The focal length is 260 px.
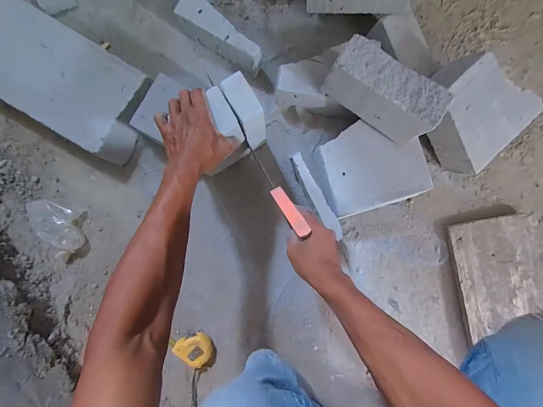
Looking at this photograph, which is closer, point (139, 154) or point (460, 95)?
point (460, 95)

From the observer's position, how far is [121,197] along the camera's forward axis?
62.8 cm

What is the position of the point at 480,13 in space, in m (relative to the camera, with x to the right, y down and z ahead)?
(0.491, -0.446, 0.618)

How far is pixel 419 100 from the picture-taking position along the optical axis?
17.44 inches

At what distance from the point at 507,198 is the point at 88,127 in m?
0.954

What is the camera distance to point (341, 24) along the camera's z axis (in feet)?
1.953

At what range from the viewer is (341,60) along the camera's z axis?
1.465ft

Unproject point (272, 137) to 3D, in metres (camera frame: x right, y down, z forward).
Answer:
(0.003, -0.153, 0.614)

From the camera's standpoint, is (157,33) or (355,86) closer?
(355,86)

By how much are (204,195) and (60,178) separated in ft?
1.127

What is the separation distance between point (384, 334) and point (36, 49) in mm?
810

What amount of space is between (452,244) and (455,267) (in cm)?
5.2

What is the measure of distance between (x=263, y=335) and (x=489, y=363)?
1.331 feet

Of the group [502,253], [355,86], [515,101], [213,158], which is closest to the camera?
[213,158]

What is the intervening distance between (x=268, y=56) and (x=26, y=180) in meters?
0.630

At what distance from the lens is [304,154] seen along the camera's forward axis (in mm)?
614

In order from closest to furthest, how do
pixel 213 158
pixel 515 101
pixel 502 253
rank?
1. pixel 213 158
2. pixel 515 101
3. pixel 502 253

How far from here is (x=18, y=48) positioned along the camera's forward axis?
1.761ft

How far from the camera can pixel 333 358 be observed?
0.590m

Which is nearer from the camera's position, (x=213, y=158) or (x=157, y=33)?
(x=213, y=158)

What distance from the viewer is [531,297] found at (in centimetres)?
57.6

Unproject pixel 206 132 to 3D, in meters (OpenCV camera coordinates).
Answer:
(-0.096, -0.105, 0.389)

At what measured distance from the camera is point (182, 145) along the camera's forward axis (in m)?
0.381
